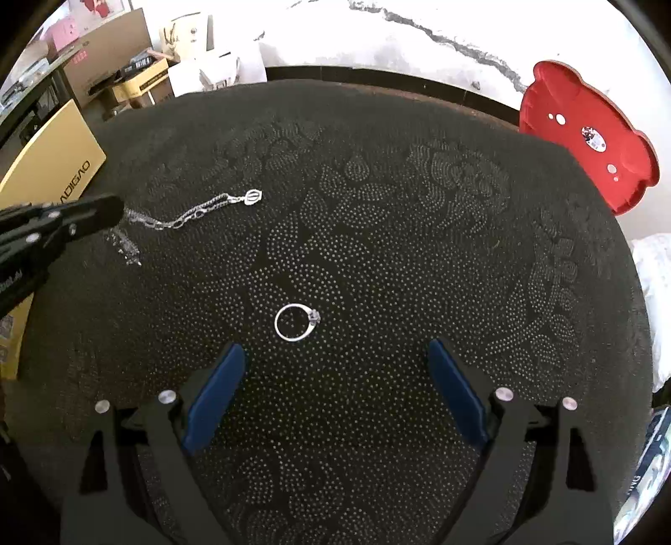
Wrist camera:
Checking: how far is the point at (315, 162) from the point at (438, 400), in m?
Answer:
0.170
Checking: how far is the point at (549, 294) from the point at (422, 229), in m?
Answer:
0.101
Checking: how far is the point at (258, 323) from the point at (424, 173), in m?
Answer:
0.150
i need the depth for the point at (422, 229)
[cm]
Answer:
14.8
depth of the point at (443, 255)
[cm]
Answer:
14.0
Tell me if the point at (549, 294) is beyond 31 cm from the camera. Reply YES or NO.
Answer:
NO
